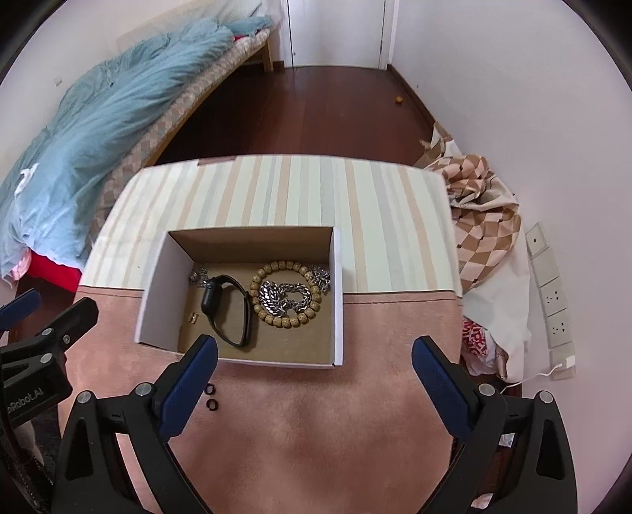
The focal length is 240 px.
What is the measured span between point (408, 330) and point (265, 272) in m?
0.168

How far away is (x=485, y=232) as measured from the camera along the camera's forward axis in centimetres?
55.3

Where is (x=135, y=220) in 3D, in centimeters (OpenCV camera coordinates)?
(-29.8, -8.0, 32.0)

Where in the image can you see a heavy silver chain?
(284, 299)

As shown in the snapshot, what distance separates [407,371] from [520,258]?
1.971 ft

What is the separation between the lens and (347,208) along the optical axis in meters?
0.311

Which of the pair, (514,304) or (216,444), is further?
(514,304)

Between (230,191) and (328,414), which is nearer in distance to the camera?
(328,414)

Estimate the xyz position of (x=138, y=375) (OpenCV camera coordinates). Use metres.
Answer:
(-0.212, 0.130, 0.217)

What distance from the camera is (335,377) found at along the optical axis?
22.2 centimetres

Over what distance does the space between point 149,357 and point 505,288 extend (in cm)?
79.3

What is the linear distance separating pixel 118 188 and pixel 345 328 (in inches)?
22.49

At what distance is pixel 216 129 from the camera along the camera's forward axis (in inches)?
45.86

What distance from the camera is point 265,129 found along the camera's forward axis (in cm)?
113.0

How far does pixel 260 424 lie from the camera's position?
20.2 cm

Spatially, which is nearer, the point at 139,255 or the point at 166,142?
the point at 139,255

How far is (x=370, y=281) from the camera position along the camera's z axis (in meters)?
0.266

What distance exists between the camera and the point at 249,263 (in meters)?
0.274
